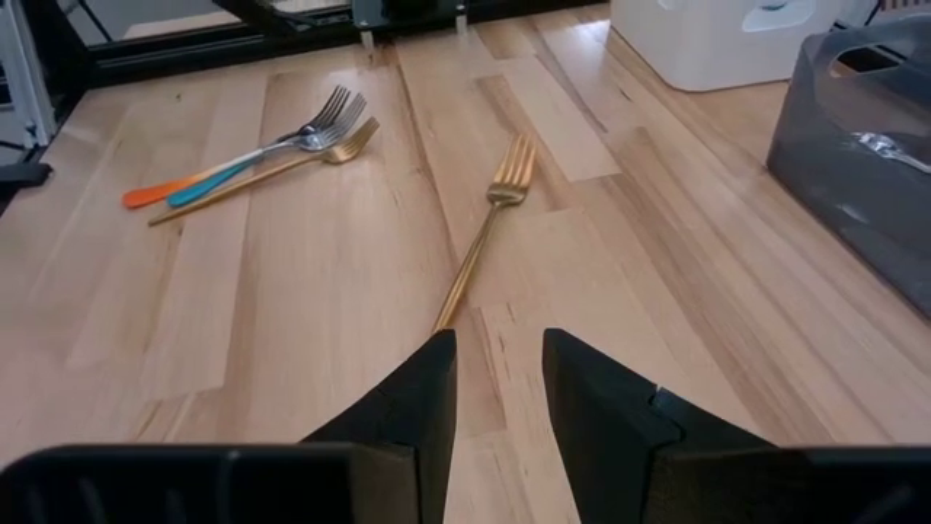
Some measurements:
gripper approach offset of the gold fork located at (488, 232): 20.1 centimetres.
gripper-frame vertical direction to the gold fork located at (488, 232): Down.
